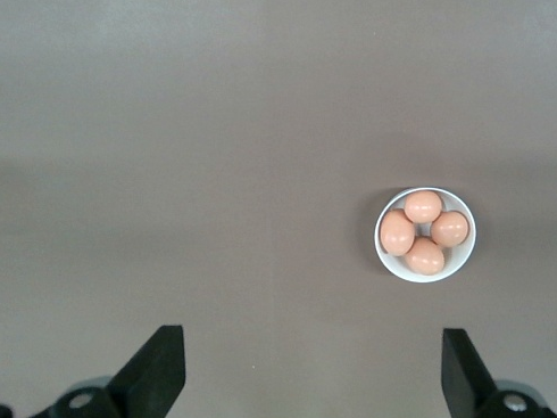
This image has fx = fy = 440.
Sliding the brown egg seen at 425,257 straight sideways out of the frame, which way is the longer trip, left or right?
left
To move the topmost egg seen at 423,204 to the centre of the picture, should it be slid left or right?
left
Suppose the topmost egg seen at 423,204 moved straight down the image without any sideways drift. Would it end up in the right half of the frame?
yes
